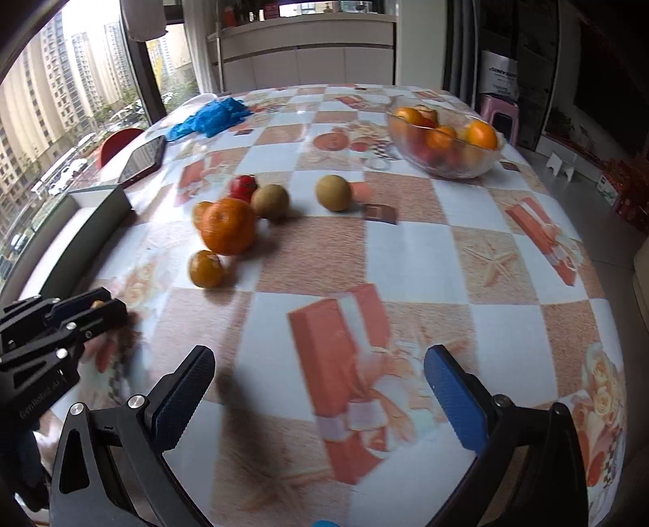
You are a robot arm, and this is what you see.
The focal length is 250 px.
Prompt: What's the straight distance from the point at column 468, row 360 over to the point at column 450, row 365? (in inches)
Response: 1.4 in

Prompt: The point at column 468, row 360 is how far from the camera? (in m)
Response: 0.109 m

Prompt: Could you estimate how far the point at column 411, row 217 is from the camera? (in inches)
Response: 6.8 in

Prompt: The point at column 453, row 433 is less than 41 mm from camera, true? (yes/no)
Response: No

